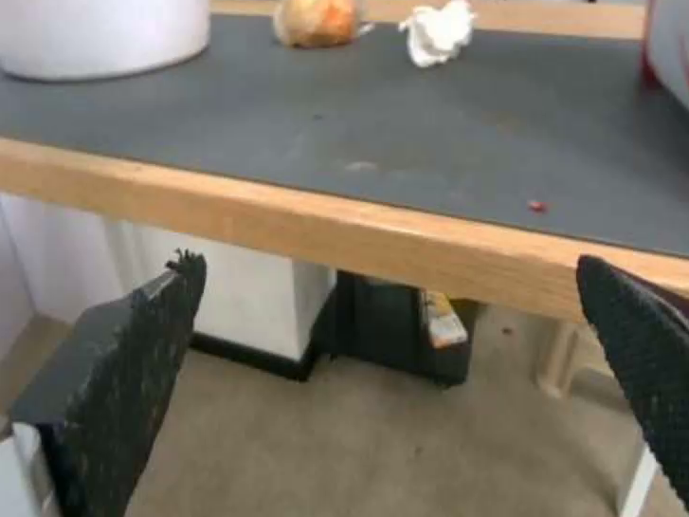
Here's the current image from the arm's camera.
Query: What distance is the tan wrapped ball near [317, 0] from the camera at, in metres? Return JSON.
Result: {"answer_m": 0.473}
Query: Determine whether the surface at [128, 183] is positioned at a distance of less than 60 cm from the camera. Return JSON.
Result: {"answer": true}
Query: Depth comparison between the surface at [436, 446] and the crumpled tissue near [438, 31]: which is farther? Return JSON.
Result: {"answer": "surface at [436, 446]"}
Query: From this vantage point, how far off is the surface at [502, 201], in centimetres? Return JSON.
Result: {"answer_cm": 23.6}
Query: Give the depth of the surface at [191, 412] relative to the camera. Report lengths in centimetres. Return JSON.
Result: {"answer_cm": 123.0}
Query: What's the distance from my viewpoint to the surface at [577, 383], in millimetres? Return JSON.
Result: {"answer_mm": 1254}
